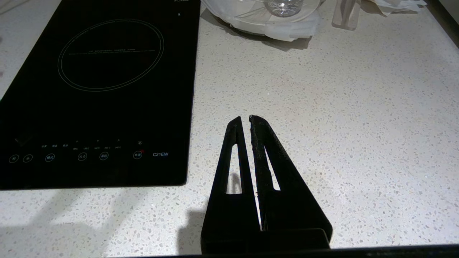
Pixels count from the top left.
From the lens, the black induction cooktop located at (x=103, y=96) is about 0.353m away.
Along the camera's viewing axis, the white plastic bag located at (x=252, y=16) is 0.403m out.
